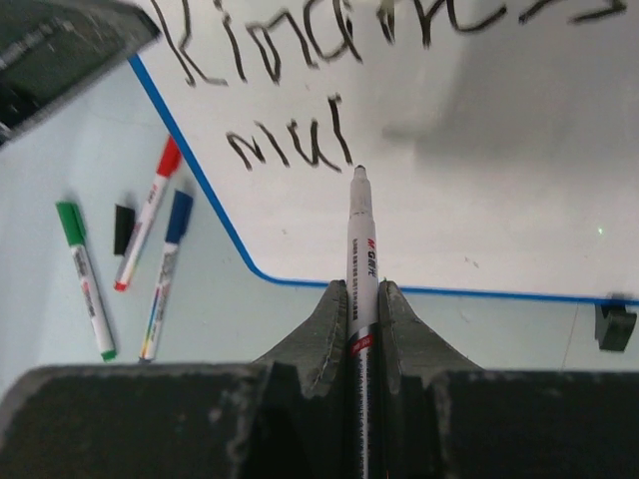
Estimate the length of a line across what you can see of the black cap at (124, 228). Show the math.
Real size ≈ 4.0 cm
Opposite edges: (123, 256), (125, 207)
Size in the image = √((125 - 123)² + (256 - 207)²) = 49 px
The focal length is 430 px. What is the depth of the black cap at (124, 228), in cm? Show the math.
Depth = focal length × real size / size in the image = 430 × 4.0 / 49 = 35.1 cm
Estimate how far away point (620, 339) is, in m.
0.237
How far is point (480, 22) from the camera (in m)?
0.144
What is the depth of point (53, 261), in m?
0.368
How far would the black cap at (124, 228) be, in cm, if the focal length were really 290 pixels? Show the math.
Depth = focal length × real size / size in the image = 290 × 4.0 / 49 = 23.7 cm
